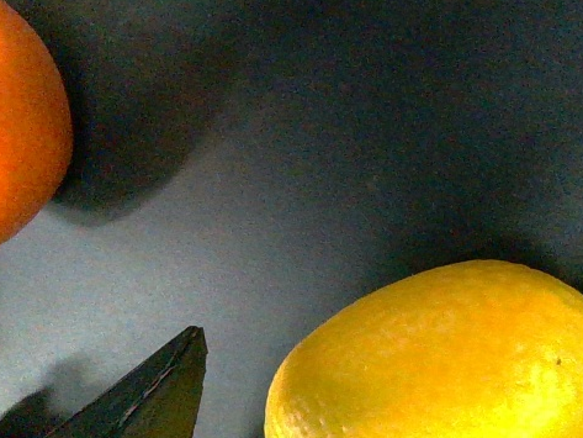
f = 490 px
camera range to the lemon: 8.3 centimeters
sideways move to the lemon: right 0.7 centimeters
